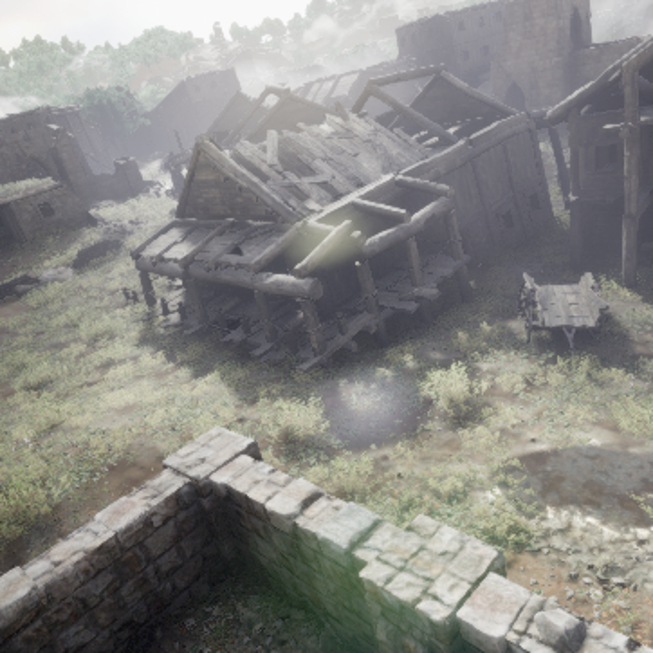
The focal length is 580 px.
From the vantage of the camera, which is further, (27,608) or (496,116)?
(496,116)

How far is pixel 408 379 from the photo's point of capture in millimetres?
15842

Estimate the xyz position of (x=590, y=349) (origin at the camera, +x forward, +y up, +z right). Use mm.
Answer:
(16301, -631, 7584)

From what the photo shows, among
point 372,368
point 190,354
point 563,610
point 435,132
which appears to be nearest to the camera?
point 563,610

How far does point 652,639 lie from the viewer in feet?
27.8

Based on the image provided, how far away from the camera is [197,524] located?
1040cm

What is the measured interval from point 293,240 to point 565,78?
34.9 m

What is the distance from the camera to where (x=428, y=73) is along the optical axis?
28041 millimetres

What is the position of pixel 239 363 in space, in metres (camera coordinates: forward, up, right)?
(18.80, -1.17, -2.79)

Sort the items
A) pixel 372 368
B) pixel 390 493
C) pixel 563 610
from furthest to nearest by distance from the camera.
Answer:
pixel 372 368
pixel 390 493
pixel 563 610

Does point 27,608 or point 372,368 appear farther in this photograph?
point 372,368

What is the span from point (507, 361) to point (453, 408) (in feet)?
9.08

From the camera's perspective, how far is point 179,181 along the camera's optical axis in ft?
143

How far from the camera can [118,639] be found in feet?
31.6

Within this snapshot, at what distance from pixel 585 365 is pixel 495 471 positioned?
496 cm

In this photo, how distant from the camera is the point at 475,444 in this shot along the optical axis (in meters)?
13.3

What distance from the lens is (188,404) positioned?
16.2m

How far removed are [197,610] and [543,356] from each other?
36.5 feet

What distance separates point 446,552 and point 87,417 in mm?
12009

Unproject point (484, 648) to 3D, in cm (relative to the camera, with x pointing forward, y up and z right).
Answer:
(643, -355, 176)

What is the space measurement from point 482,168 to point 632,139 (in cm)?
803

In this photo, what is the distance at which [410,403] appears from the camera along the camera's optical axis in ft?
48.8

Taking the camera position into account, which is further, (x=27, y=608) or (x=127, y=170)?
(x=127, y=170)
